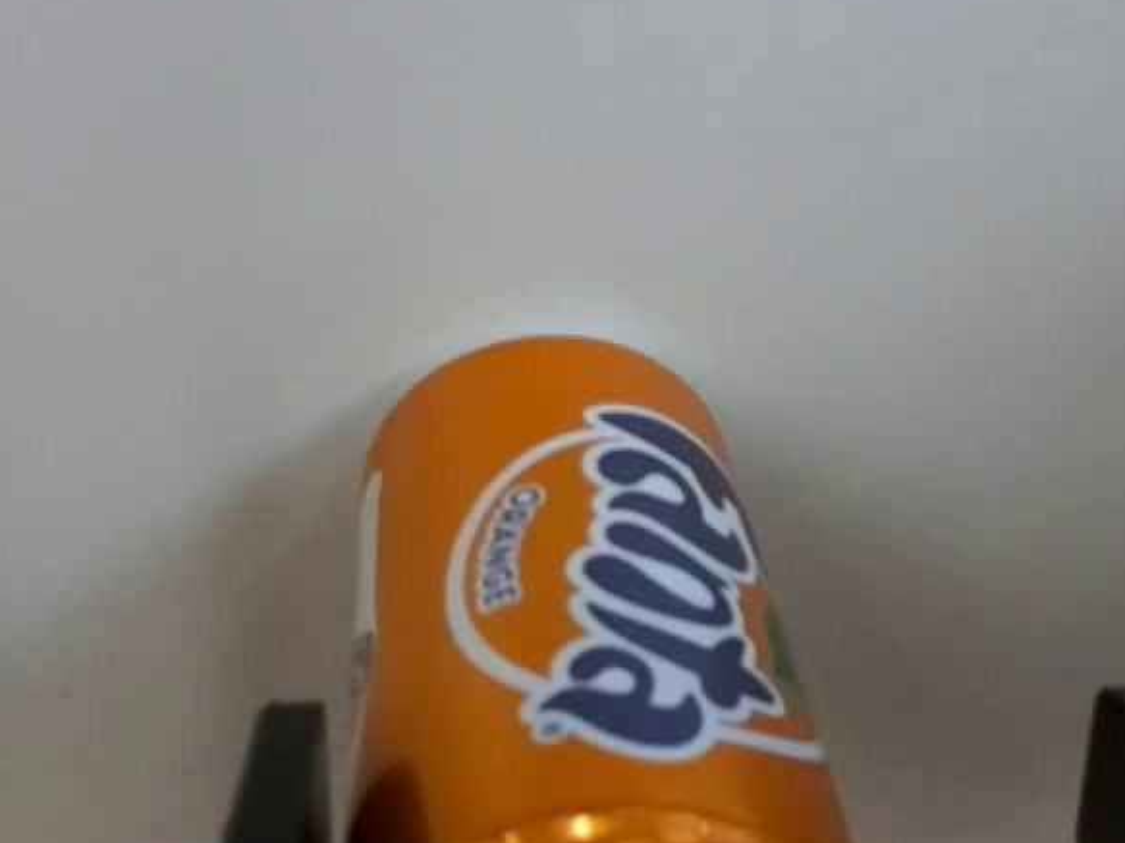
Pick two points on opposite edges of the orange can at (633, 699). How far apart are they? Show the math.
Physical span ≈ 5.1 cm
Endpoints: (356, 713), (800, 691)
Span in the image = sqrt((800 - 356)^2 + (713 - 691)^2) = 445 px
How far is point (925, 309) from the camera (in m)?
0.212
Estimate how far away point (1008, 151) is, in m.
0.197
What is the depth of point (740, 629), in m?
0.162
